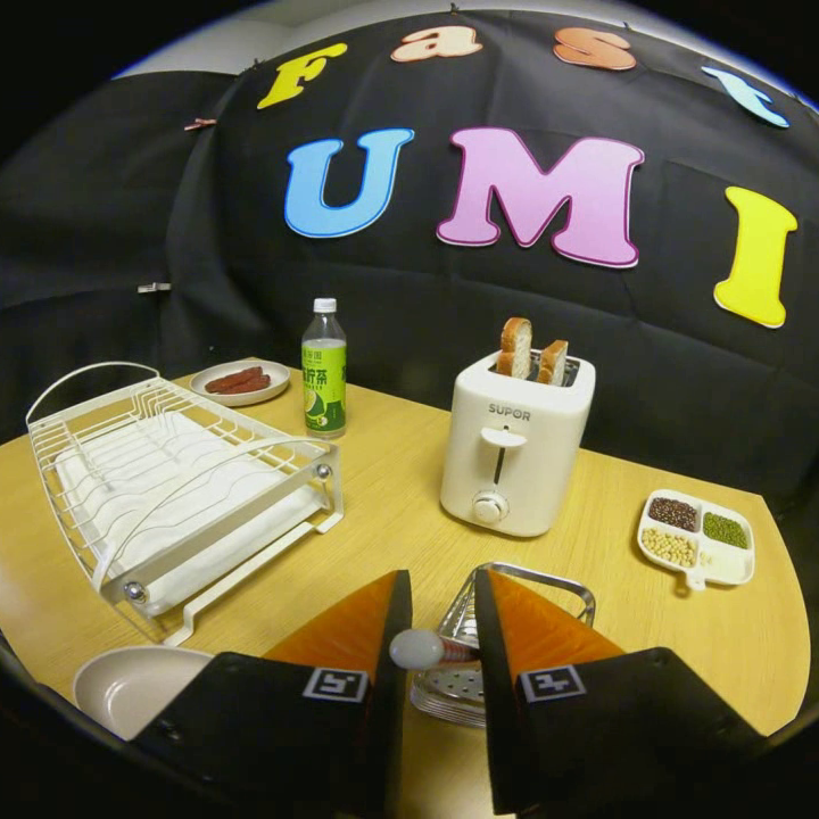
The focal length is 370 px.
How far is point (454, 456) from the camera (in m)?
0.350
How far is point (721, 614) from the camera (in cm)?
23.6
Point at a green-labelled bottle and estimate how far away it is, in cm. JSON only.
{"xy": [325, 342], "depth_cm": 43.8}
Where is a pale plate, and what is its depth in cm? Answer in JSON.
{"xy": [229, 367], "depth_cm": 67.5}
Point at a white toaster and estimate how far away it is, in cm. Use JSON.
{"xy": [516, 419], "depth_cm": 30.1}
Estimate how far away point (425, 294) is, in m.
0.630
